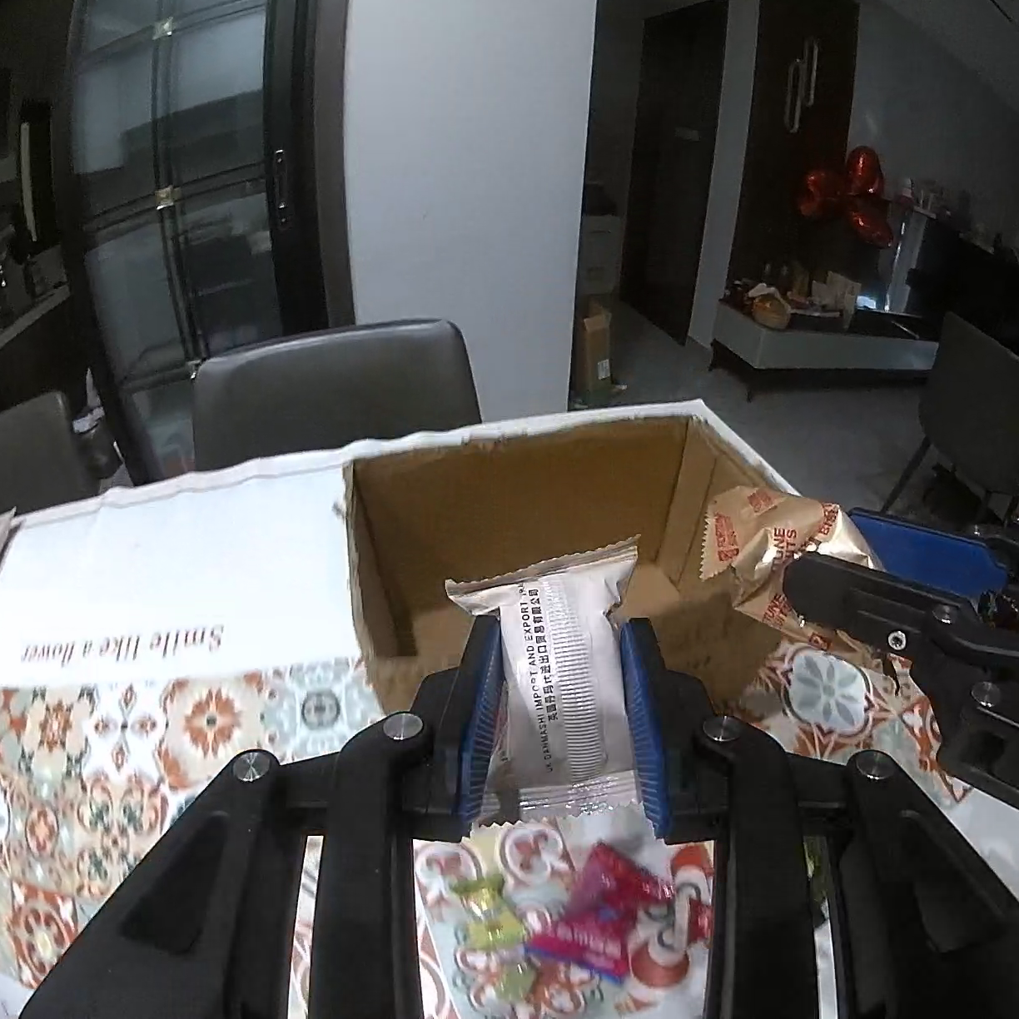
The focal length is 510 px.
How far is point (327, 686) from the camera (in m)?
0.327
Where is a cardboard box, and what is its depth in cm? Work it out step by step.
Location: (593, 378)
Edges: (592, 300), (592, 396)
Apparent size = 396 - 300 = 96 px
True size ≈ 30.0 cm
Depth = focal length × true size / apparent size = 510 × 30.0 / 96 = 159.4 cm
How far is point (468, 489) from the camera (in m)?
0.317
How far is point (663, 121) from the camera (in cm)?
242.5
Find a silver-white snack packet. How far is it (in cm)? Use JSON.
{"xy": [565, 746], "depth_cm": 11.5}
